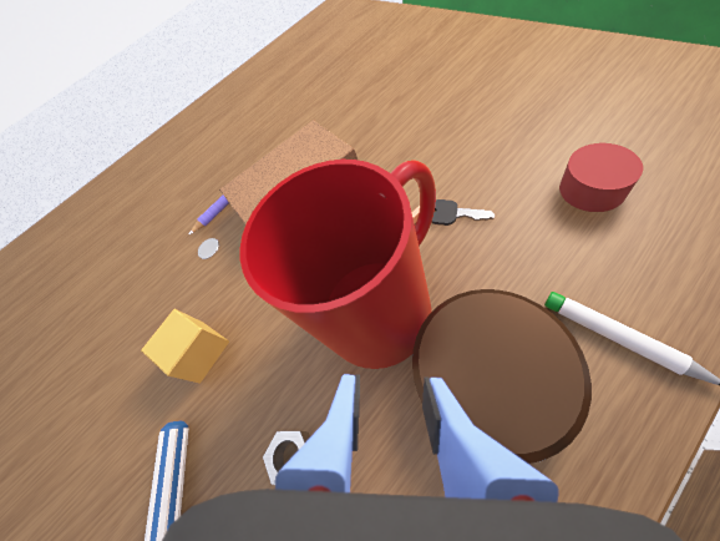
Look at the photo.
Input: to point at the screwdriver @ (167, 480) how must the gripper move in left right and up down
Answer in a sentence.
Output: It needs 5.1 inches left and 4.1 inches down.
Input: Along the approach vector, what's the offset from the TCP to the mug? Tell me briefly.
Output: 4.6 inches more.
Input: Which way, and how far, should the hand shift sideways to be centered on the can @ (507, 369)? Tell me briefly.
Output: Maybe 2.4 inches right.
Input: Is the mug higher or lower than the gripper's aim point in the wrist camera, and by what distance? Answer in a sentence.
Output: Shift 0.9 inches up to line up.
